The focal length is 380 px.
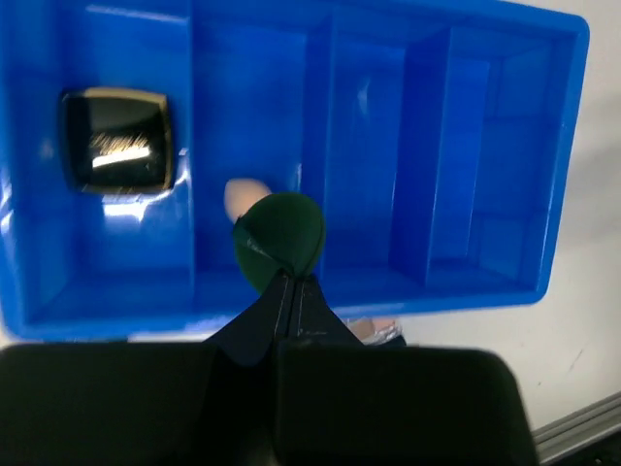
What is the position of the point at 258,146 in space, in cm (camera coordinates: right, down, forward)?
(-3.8, -6.6, 27.8)

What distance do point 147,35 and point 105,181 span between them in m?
0.10

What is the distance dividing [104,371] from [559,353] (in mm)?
503

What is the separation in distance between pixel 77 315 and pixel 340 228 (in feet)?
0.63

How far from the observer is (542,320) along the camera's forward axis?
0.40 meters

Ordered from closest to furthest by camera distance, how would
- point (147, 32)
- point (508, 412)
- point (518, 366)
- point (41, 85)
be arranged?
1. point (508, 412)
2. point (41, 85)
3. point (147, 32)
4. point (518, 366)

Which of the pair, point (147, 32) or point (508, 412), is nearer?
point (508, 412)

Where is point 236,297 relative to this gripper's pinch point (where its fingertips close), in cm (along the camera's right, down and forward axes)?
(-4.0, 2.1, 8.9)

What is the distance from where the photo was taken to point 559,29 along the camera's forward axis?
243 millimetres

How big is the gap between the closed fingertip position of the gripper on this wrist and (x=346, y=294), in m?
0.11

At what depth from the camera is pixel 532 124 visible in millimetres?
284

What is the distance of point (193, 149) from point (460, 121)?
0.22 m

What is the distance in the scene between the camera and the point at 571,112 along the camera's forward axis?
26.0 centimetres

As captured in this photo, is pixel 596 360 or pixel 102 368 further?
pixel 596 360

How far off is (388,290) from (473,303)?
61 mm

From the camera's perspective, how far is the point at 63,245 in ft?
0.78

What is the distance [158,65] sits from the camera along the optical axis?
0.25m

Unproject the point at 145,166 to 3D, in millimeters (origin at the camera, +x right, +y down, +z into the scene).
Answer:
(-106, -45, 244)

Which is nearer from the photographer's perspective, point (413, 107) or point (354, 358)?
point (354, 358)

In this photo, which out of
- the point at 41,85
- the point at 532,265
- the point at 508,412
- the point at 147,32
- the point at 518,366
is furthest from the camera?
the point at 518,366

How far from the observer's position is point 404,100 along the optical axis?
302 mm

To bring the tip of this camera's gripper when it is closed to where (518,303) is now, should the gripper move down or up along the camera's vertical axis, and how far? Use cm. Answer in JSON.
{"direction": "down", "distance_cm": 3.3}

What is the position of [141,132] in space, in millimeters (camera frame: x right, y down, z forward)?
(-107, -66, 239)

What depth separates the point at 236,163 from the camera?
0.908 ft

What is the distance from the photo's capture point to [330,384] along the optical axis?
0.106ft

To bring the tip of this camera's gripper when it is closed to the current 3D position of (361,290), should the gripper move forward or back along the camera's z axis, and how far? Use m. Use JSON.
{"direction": "forward", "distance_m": 0.117}

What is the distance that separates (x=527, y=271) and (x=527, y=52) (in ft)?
0.54
